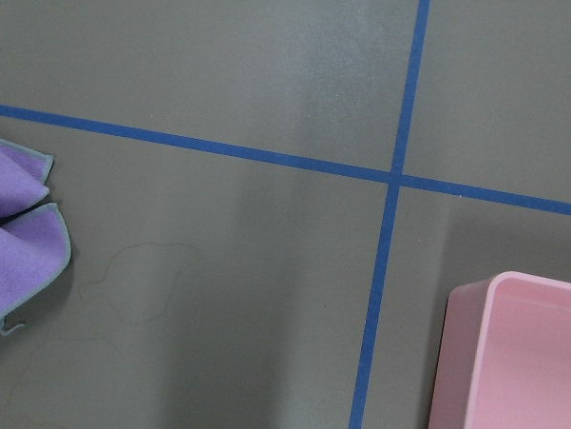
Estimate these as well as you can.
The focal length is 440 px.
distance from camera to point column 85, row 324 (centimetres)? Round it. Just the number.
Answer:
37
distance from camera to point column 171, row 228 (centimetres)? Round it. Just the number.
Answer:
38
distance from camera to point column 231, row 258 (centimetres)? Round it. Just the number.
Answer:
38
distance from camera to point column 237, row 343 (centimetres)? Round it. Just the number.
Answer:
37
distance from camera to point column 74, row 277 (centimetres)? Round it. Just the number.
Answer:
38
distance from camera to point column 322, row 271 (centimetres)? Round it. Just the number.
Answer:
37
